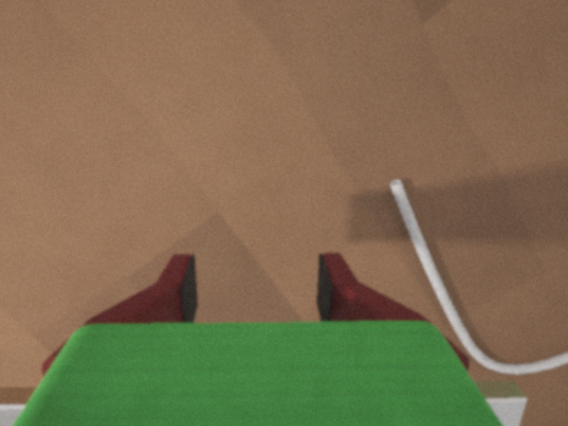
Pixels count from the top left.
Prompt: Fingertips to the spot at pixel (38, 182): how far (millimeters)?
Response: approx 108 mm

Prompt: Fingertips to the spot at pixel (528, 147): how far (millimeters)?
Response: approx 135 mm

